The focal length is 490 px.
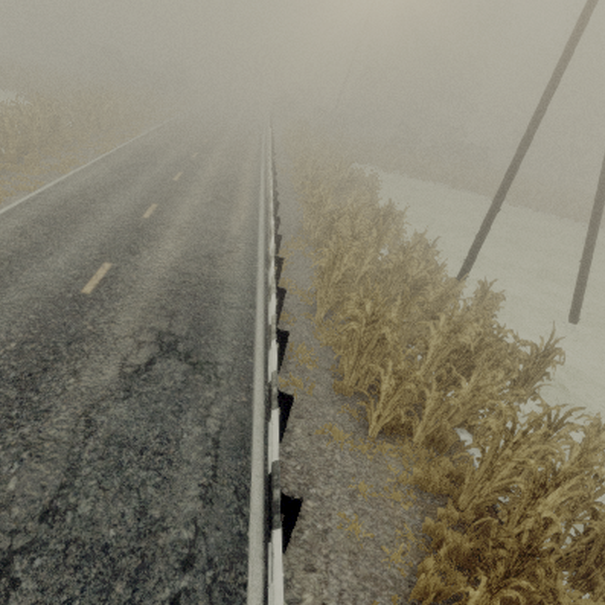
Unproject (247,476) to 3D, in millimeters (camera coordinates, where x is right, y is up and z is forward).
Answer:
(-738, -2322, 6189)

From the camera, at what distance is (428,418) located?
26.1ft

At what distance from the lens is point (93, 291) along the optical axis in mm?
9689

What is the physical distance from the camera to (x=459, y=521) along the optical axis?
6.66 meters

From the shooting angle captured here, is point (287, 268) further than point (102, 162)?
No

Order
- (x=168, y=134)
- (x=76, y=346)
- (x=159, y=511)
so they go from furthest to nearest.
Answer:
(x=168, y=134), (x=76, y=346), (x=159, y=511)

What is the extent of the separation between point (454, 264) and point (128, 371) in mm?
17630

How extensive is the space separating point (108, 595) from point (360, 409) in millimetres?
5429

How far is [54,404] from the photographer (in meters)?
6.32

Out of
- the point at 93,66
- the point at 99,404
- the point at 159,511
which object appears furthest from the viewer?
the point at 93,66

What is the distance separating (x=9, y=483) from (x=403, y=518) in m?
4.99

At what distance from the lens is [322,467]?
699 cm

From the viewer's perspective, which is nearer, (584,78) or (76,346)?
(76,346)

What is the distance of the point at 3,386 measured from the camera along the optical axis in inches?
252

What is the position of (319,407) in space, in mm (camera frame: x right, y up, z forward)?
(264, -1858, 8393)

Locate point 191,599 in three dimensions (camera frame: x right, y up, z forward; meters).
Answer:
(-1.10, -2.95, 4.37)

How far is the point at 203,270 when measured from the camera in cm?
1226

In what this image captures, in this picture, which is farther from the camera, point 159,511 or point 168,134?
point 168,134

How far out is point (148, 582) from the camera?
172 inches

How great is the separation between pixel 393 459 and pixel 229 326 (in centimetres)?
422
